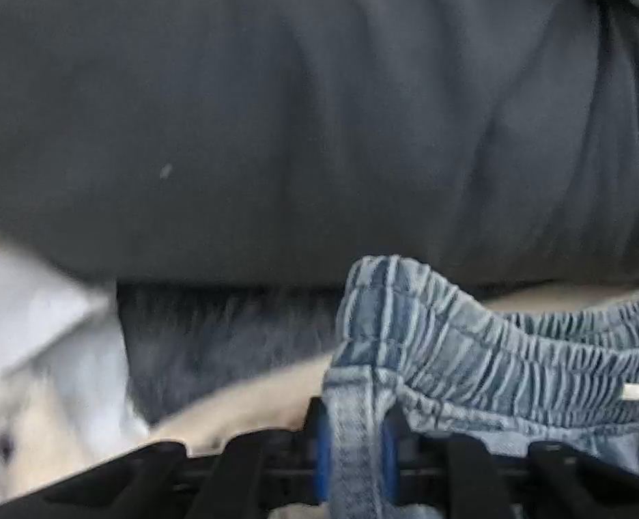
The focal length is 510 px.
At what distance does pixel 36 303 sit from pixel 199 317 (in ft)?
0.280

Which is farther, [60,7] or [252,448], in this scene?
[60,7]

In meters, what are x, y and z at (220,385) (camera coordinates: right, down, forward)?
(-0.047, 0.058, 0.226)

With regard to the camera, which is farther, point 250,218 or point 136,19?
point 250,218

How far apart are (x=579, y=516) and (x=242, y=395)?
17.7cm

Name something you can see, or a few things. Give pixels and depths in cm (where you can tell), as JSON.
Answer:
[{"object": "big grey garment", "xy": [287, 47], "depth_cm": 15.3}, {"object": "denim shorts", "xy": [562, 360]}]

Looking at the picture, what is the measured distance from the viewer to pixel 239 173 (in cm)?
17.7

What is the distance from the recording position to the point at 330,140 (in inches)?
7.04

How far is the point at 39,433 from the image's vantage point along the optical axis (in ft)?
0.515

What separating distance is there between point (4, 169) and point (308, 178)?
112mm

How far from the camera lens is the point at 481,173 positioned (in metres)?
0.202

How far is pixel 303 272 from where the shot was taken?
0.731 ft

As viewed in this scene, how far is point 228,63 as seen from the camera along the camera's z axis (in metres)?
0.153

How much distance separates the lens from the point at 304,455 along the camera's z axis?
0.096 metres

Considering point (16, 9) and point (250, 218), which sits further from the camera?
point (250, 218)

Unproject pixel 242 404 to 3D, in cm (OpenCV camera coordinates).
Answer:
(-3.5, 6.3, 21.3)

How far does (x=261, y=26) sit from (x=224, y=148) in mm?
44

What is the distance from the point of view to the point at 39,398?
166 millimetres
